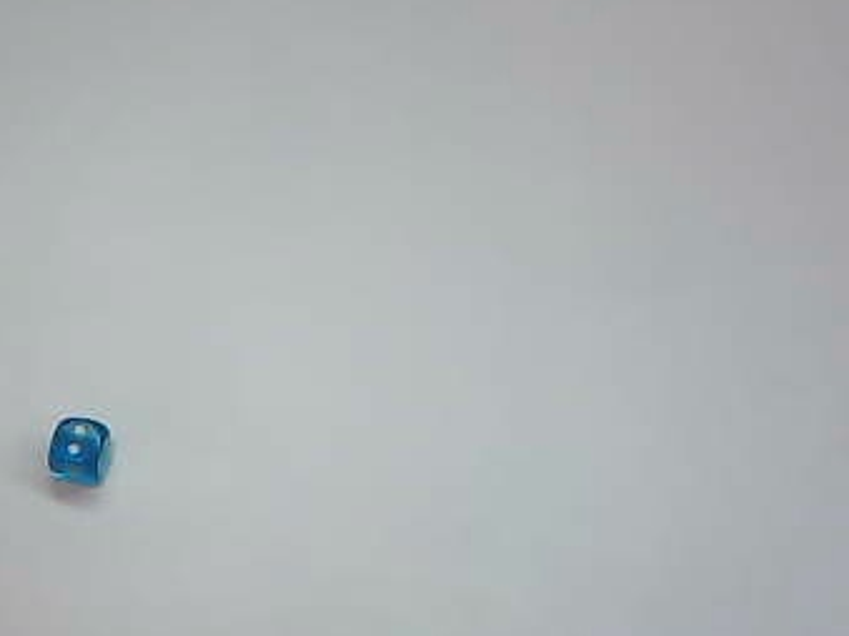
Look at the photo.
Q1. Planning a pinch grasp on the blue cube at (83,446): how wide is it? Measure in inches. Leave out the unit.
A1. 0.5

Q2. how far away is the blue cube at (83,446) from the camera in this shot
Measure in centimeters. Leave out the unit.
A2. 25.2

